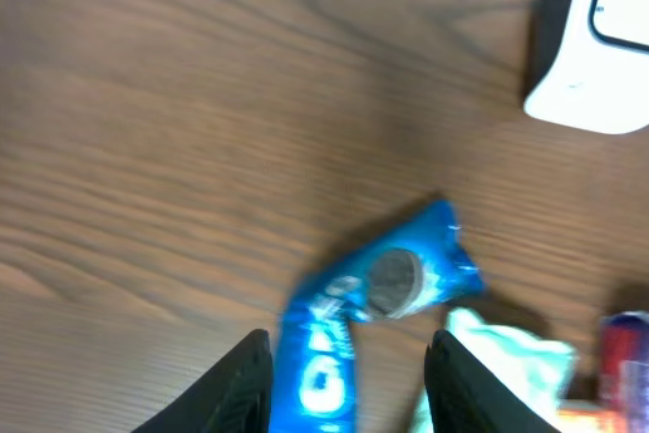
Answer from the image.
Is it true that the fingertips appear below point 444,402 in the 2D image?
Nope.
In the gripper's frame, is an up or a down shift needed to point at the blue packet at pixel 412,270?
Move the gripper down.
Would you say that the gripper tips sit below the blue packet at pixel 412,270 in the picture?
Yep.
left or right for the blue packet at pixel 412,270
Right, I think.
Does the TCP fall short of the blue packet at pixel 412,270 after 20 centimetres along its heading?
Nope
